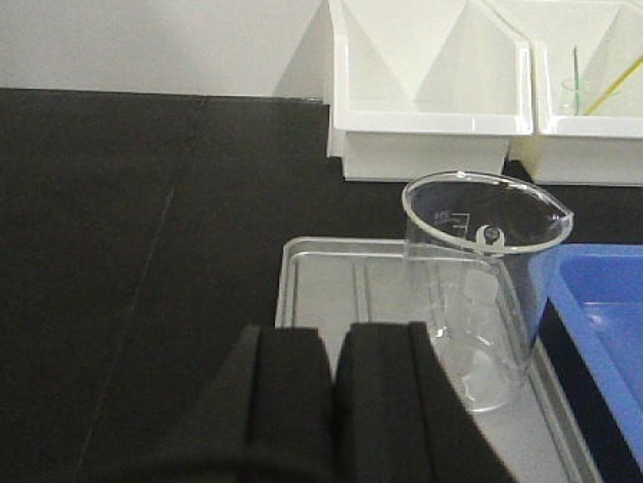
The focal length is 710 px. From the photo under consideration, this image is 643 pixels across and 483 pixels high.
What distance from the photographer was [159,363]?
379 mm

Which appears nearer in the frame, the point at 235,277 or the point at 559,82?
the point at 235,277

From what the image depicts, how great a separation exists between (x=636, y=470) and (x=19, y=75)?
0.68 metres

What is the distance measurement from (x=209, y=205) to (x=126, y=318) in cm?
14.5

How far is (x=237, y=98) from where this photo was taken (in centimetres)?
74.4

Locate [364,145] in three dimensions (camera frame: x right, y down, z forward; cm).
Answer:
(3.4, -7.6, 55.4)

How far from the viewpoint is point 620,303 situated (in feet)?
1.42

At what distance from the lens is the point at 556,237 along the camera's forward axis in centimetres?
31.6

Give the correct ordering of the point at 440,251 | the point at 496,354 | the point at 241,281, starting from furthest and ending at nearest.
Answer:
the point at 241,281
the point at 496,354
the point at 440,251

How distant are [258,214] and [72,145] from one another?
0.673 ft

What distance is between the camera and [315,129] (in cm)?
67.2

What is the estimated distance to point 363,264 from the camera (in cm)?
46.6

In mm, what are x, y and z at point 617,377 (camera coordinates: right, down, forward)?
(139, 64, 335)

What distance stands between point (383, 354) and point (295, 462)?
25mm

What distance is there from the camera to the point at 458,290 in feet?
1.03

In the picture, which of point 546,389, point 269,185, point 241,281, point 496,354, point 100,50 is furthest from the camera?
point 100,50

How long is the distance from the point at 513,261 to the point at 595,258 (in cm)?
14.9

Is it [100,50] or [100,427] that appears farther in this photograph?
[100,50]

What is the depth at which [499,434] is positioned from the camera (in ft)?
1.11

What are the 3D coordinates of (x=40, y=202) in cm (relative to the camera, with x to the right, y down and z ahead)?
(-20.7, -2.9, 52.5)

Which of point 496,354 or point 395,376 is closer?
point 395,376

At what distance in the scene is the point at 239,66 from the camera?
737 mm

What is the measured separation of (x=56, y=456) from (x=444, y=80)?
1.764 feet
